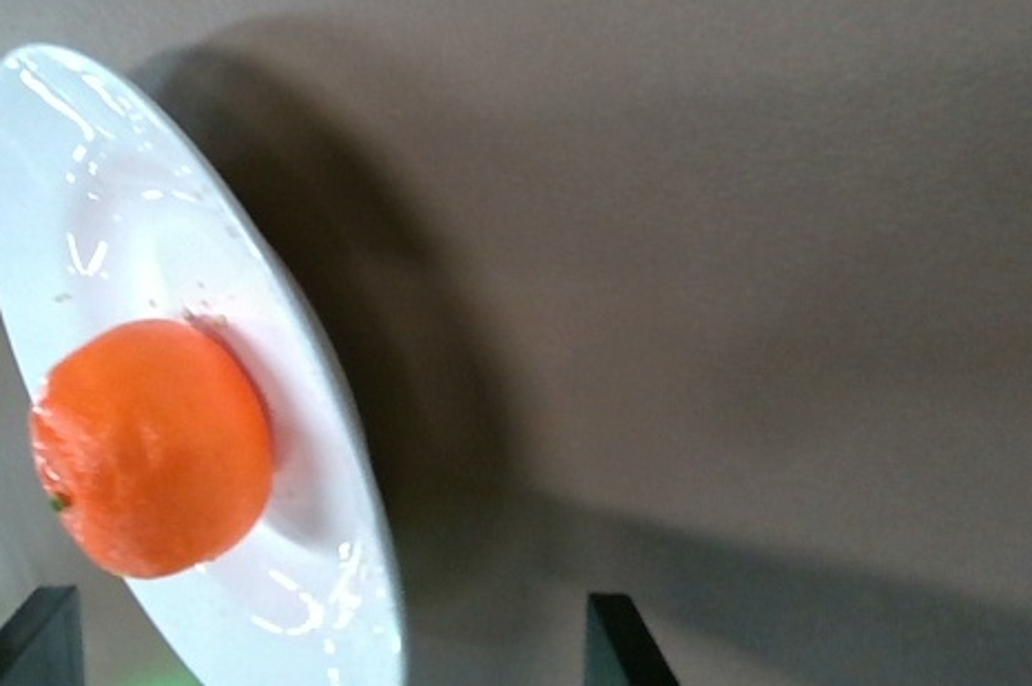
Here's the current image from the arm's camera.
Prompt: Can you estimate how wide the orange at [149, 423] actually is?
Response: Approximately 6.2 cm.

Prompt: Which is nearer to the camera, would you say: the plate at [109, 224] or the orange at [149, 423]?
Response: The orange.

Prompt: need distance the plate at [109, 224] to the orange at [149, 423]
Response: Approximately 7.8 cm.

